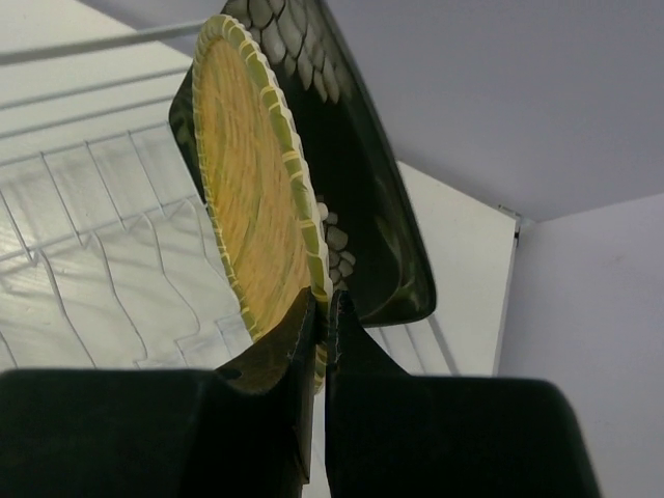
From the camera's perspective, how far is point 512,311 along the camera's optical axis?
1.655 feet

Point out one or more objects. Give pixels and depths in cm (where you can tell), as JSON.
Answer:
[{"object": "square black flowered plate", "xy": [363, 197], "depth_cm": 19.1}, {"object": "round yellow woven plate", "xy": [249, 218], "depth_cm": 21.0}, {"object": "wire dish rack", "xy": [94, 259]}]

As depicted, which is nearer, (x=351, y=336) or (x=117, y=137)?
(x=351, y=336)

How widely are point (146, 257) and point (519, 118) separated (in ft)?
1.062

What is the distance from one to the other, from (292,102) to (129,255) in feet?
0.647

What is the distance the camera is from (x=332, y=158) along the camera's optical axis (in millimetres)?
196

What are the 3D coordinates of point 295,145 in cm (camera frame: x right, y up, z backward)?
(-1.3, 3.0, -12.1)

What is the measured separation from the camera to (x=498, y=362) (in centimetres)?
46.9

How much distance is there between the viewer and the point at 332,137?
191mm

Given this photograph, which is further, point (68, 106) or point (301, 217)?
point (68, 106)

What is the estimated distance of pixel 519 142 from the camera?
0.369 m

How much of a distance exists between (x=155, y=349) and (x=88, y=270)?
7.7 centimetres

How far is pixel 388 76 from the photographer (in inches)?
13.02

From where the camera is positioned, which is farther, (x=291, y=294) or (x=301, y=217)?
(x=291, y=294)

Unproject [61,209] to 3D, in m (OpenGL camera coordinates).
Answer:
(-0.208, 0.028, -0.301)

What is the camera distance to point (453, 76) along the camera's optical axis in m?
0.311

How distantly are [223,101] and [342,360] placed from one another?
0.151 meters

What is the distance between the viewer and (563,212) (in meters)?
0.471
